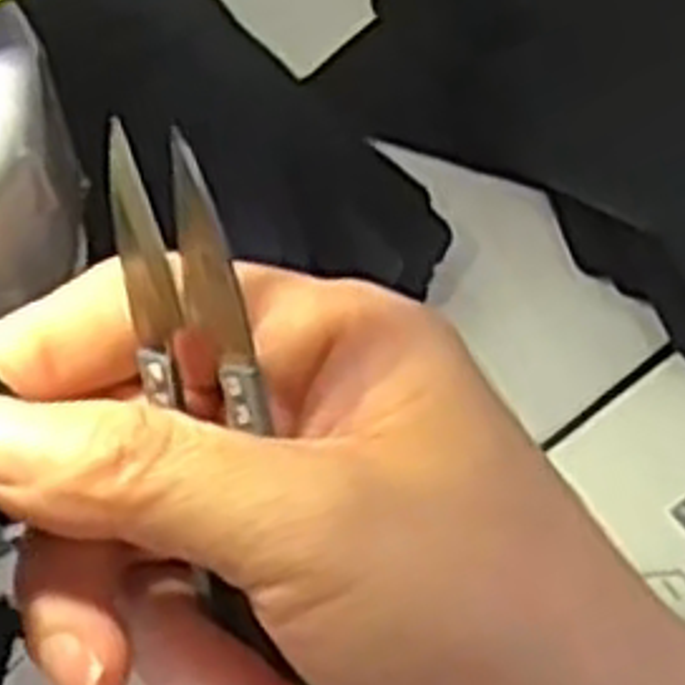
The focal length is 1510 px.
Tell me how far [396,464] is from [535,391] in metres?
0.195

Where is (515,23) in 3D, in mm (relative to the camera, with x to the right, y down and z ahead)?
(49, -90, 426)

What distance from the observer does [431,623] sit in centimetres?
20.8

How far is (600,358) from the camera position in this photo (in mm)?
408

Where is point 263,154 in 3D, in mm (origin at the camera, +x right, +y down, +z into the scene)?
(-20, -47, 385)

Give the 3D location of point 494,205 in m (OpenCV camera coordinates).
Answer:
(0.043, -0.038, 0.422)

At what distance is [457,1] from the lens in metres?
0.433

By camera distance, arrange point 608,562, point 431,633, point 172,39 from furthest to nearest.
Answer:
1. point 172,39
2. point 608,562
3. point 431,633

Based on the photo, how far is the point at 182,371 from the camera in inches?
9.27

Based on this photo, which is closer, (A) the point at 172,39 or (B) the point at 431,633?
(B) the point at 431,633

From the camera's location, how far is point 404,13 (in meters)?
0.435

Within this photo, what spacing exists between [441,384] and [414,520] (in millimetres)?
28

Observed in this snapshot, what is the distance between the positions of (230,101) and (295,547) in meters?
0.203

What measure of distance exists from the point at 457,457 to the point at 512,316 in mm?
197

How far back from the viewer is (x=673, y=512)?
15.65 inches

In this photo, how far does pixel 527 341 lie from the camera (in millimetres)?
411

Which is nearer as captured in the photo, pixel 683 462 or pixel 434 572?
pixel 434 572

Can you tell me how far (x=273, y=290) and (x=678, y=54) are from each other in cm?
21.4

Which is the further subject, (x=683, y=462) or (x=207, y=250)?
(x=683, y=462)

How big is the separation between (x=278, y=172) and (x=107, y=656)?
187mm

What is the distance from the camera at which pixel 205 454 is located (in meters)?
0.217

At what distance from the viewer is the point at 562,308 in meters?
0.412

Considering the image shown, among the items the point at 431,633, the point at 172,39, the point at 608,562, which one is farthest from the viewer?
the point at 172,39
